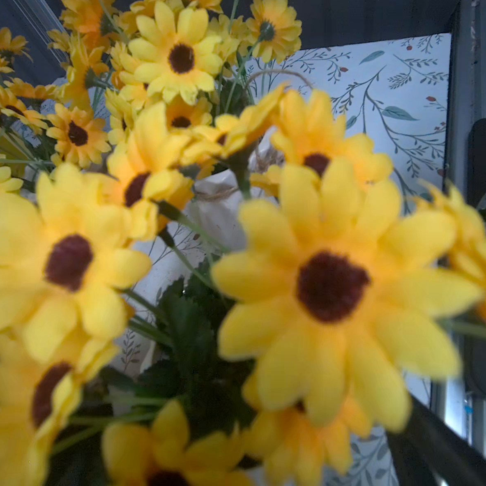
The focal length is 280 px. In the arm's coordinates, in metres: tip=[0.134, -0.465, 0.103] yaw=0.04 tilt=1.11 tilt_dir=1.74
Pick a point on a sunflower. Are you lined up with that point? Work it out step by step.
Sunflower: at (175, 48)
Going straight down, the gripper lands at: (284, 418)
Offset right in the image ≈ -0.018 m
Offset up in the image ≈ 0.130 m
Image right, in the arm's axes = (cos(yaw), sin(yaw)) = (cos(0.04), sin(0.04)) = (0.999, 0.040)
Image up, in the arm's axes = (-sin(yaw), cos(yaw)) = (-0.040, 0.999)
Move = offset right × image right + offset up × image up = -0.018 × (0.999, 0.040) + 0.130 × (-0.040, 0.999) = (-0.023, 0.129) m
New position = tip + move = (0.134, -0.465) + (-0.023, 0.129) = (0.111, -0.336) m
Length of the move = √((-0.023)² + 0.129²) = 0.131 m
Lined up (within 0.02 m)? 0.131 ≥ 0.02, so no
